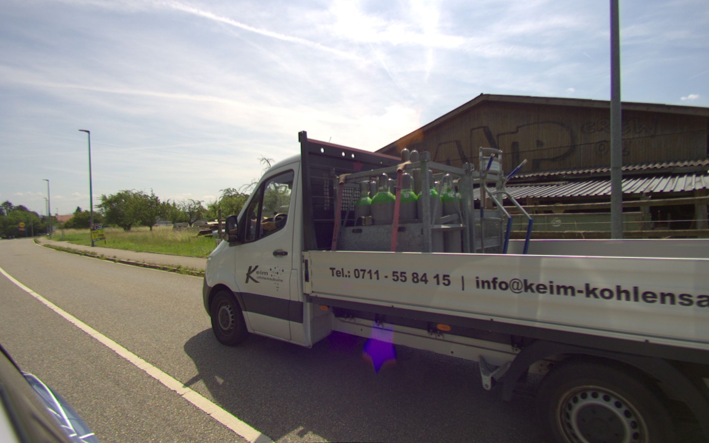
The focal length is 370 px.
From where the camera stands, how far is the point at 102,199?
64.0m

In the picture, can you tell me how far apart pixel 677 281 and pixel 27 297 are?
10878 millimetres

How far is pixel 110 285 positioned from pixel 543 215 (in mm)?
10451

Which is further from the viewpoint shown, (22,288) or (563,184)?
(22,288)

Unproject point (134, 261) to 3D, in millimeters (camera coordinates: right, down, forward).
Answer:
(-8903, 1670, 15280)

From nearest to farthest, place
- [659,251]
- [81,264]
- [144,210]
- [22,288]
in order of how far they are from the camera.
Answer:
[659,251] < [22,288] < [81,264] < [144,210]

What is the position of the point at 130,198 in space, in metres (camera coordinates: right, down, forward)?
(-38.52, -3.84, 65.07)

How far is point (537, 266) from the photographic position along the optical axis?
214cm

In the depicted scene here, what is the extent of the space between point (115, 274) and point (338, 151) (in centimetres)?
1166

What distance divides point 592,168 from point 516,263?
4.04 feet

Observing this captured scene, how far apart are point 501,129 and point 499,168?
313 mm

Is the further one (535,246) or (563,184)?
(563,184)

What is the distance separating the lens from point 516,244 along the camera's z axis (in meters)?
2.49

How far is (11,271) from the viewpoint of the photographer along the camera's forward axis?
13.8 metres

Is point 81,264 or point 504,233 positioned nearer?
point 504,233

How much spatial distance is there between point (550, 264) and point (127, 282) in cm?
1088

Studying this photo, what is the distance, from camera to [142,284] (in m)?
9.72

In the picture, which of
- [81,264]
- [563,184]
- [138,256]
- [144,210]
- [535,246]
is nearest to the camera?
[535,246]

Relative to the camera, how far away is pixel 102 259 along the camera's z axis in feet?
56.7

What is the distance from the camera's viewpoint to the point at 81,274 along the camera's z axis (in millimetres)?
12183

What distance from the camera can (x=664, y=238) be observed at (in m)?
2.83

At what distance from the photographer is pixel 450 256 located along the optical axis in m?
2.79

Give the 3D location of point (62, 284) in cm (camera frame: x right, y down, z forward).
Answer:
(-802, 173, 1029)
